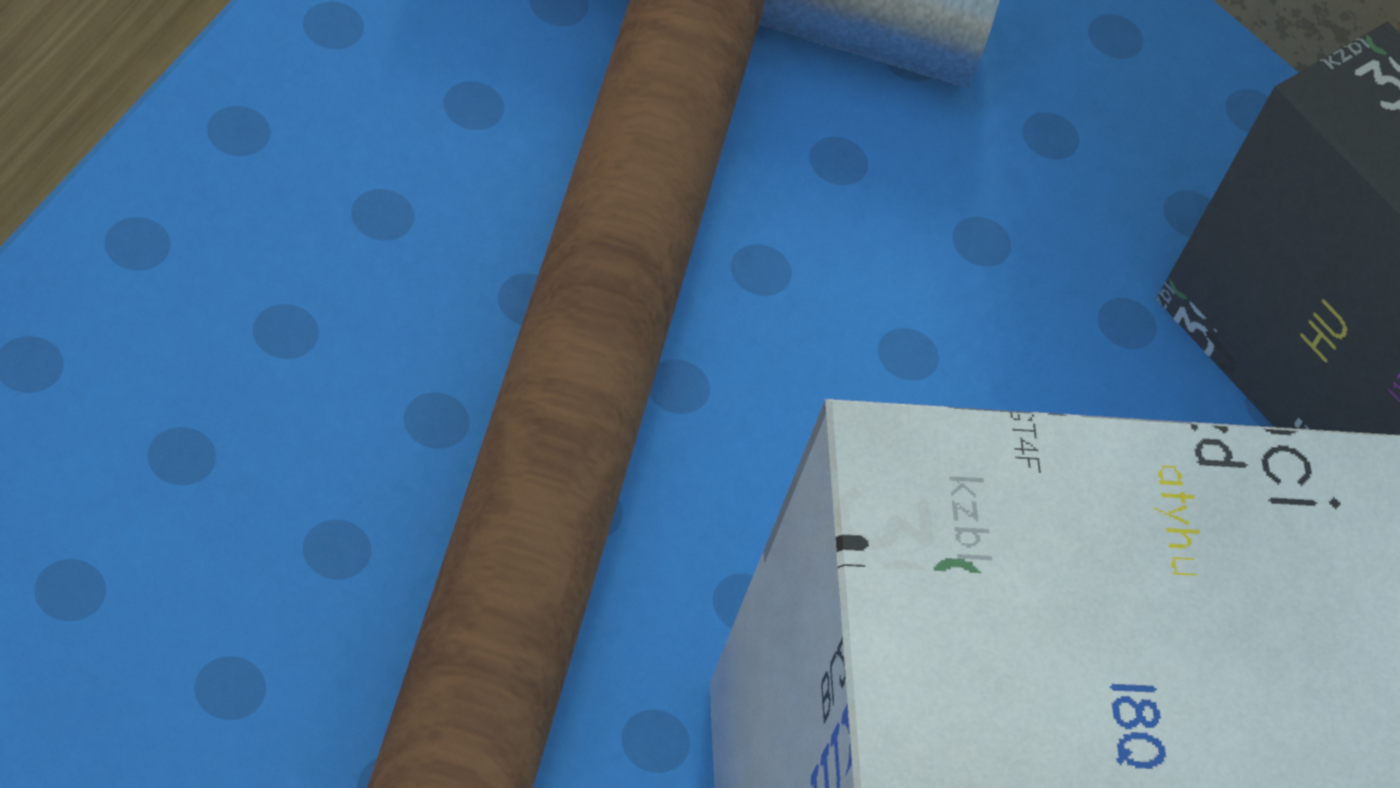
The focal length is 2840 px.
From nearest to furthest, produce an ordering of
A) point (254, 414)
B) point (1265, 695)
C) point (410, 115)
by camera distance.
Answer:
point (1265, 695) → point (254, 414) → point (410, 115)

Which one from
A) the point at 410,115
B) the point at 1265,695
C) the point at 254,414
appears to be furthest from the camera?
the point at 410,115

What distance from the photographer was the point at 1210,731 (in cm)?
38.6

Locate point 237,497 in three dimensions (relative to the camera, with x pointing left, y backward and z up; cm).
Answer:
(7.9, -48.4, -1.8)

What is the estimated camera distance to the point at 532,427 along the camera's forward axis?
0.473m

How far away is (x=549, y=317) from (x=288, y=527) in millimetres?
57

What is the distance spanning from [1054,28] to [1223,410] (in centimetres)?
9.2

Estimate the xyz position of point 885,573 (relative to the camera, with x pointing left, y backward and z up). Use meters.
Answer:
(-0.025, -0.390, -0.025)

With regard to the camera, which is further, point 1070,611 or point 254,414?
point 254,414

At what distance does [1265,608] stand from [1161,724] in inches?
1.02

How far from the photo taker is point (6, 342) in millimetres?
492

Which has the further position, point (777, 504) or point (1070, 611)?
point (777, 504)

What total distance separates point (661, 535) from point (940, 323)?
73mm

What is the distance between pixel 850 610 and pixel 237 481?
142mm

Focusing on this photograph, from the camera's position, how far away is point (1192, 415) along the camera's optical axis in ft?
1.736

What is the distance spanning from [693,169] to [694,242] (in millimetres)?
13

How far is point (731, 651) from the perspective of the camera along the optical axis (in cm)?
46.2

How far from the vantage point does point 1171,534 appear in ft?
1.318

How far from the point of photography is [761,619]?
440 mm

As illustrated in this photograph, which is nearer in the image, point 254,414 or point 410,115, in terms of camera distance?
point 254,414

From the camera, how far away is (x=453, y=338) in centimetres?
50.9

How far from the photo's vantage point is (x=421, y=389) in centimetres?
50.2

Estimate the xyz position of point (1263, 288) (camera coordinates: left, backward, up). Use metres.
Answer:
(-0.102, -0.514, 0.019)
